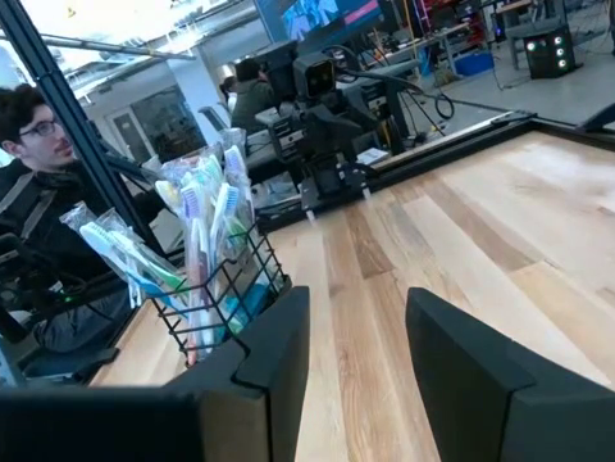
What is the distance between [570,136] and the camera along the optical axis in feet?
1.992

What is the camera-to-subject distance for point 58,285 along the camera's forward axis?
839 mm

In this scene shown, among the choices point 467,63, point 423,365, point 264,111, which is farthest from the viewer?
point 467,63

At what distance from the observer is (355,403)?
0.318 m

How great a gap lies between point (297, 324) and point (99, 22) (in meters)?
5.193

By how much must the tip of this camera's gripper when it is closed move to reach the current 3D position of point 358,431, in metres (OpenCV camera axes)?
(0.022, 0.124, 0.185)

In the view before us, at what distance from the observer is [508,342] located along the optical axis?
0.240 feet

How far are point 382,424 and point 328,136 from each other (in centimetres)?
35.1

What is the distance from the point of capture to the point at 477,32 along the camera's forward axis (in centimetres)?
486.5

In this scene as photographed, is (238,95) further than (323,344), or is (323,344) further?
(238,95)

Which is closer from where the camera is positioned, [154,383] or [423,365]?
[423,365]

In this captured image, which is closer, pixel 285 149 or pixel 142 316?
pixel 285 149

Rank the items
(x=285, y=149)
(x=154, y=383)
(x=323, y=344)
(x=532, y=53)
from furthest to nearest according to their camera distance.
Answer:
(x=532, y=53) → (x=285, y=149) → (x=154, y=383) → (x=323, y=344)

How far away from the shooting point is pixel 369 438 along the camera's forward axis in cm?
28.5

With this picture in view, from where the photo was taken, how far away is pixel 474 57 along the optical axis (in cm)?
499.1

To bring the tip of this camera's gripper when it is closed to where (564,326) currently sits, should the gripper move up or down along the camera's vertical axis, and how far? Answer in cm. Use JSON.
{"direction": "down", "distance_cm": 5.3}

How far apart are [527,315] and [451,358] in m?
0.299

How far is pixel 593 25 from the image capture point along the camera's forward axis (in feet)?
15.387

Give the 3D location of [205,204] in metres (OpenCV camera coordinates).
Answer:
(-0.094, -0.024, 0.390)

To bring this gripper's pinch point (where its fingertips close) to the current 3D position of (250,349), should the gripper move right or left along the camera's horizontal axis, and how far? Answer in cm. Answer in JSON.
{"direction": "left", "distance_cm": 2.3}

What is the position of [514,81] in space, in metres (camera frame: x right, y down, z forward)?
(2.397, -1.728, 4.730)

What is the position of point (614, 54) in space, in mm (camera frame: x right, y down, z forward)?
(3194, -1833, 4207)

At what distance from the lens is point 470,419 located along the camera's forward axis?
6.9cm

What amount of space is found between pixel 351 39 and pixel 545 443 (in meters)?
1.216

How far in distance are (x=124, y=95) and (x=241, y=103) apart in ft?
14.849

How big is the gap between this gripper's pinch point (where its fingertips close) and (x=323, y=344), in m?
0.304
